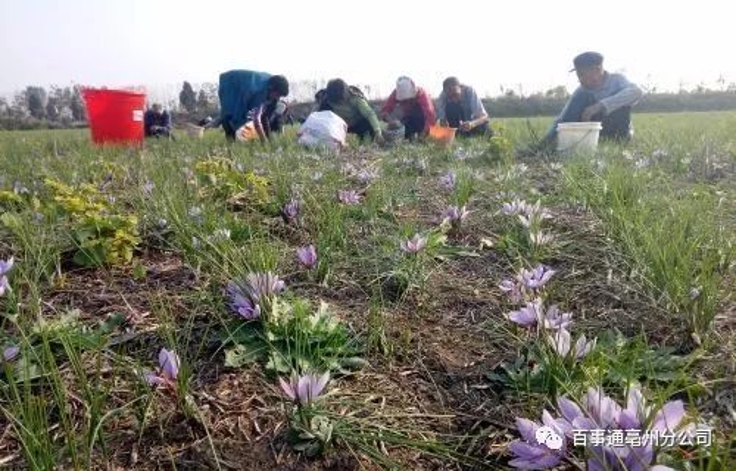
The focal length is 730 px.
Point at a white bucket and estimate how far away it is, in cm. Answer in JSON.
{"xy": [577, 136], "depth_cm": 439.5}
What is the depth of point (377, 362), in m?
2.302
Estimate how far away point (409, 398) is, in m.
2.224
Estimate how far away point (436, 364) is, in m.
2.301
